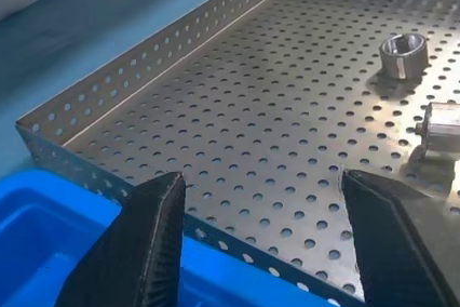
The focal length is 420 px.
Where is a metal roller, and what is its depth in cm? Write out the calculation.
Position in the image: (404, 51)
Endpoints: (401, 35), (406, 78)
Size in pixels = sqrt((406 - 401)^2 + (78 - 35)^2) = 43 px
True size: about 3.5 cm
Distance from the camera = focal length * true size / size in pixels = 420 * 3.5 / 43 = 34.2 cm
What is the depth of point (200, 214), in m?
0.259
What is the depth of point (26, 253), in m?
0.220
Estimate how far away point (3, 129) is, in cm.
36.5
